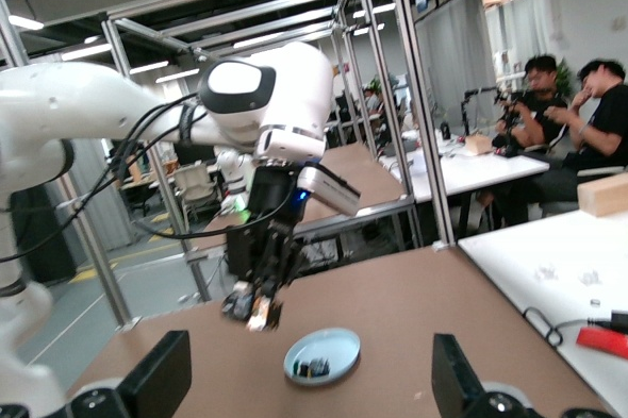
The distance from the fingertips to the switch seen at (255, 307) is 15 inches.
